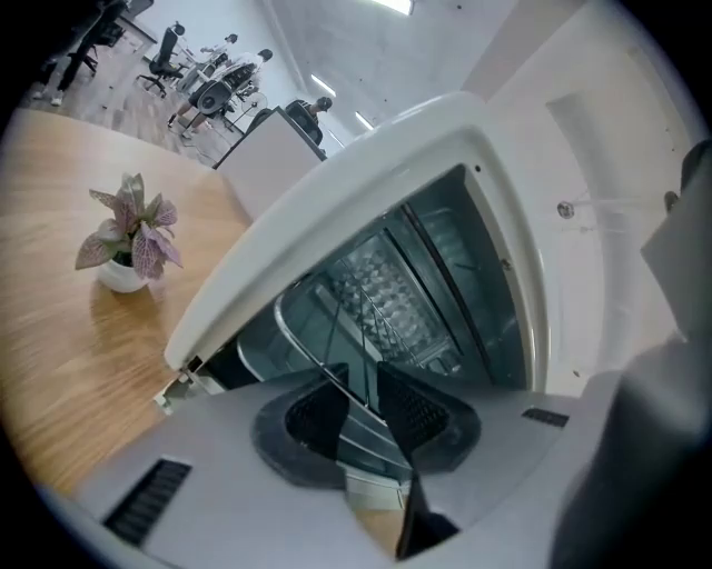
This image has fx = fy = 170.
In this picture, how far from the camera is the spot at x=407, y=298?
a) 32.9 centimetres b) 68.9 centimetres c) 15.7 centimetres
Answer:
a) 32.9 centimetres
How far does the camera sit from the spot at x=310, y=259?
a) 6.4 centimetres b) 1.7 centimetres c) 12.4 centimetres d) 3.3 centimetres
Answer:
a) 6.4 centimetres
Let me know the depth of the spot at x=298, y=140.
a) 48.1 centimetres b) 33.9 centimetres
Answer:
b) 33.9 centimetres
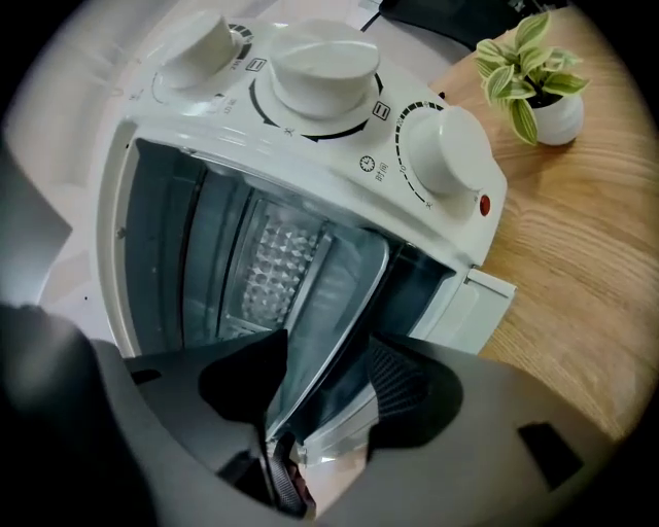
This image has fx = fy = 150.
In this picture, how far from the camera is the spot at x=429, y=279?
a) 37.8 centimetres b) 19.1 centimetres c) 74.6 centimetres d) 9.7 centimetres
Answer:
d) 9.7 centimetres
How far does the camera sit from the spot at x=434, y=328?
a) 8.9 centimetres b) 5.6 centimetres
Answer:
a) 8.9 centimetres
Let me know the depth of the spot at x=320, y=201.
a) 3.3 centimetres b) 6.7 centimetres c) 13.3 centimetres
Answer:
b) 6.7 centimetres
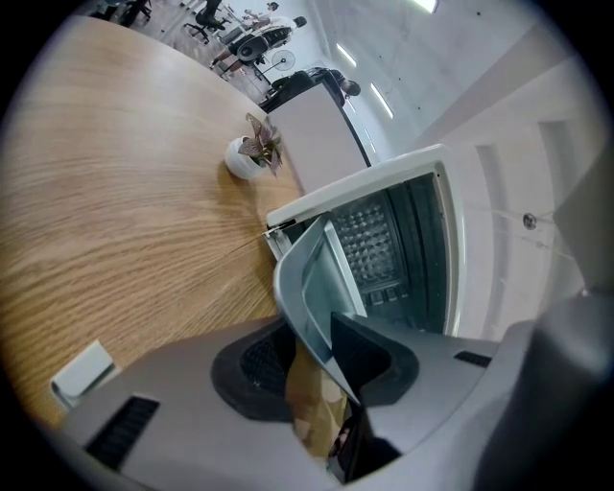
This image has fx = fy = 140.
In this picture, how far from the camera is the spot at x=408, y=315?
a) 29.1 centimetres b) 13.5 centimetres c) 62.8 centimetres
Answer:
a) 29.1 centimetres
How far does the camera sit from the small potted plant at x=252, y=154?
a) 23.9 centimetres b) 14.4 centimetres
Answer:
b) 14.4 centimetres
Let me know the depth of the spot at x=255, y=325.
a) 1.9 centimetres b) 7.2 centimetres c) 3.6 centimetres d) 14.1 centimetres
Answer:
b) 7.2 centimetres
